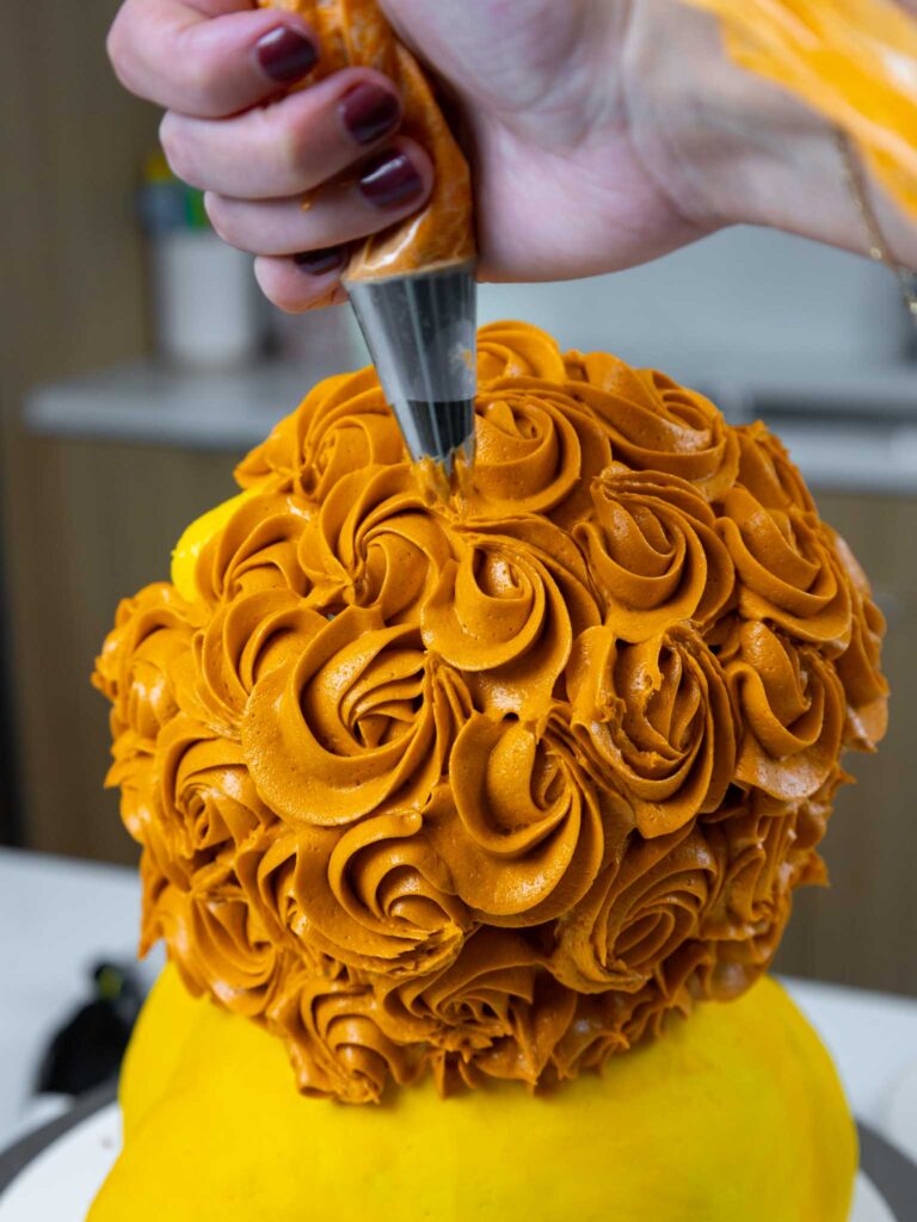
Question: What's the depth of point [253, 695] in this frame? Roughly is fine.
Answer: 48 centimetres.

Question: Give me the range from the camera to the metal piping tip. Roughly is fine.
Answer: 46 centimetres.

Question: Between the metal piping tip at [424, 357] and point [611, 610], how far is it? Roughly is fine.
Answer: 7 centimetres.

